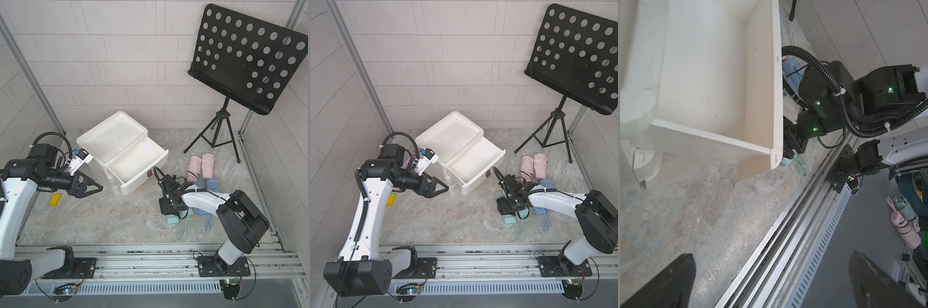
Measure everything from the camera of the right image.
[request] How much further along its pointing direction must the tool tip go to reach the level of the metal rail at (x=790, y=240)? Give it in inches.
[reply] 9.5 inches or so.
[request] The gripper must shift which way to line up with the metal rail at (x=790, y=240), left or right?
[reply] Going by the photo, right.
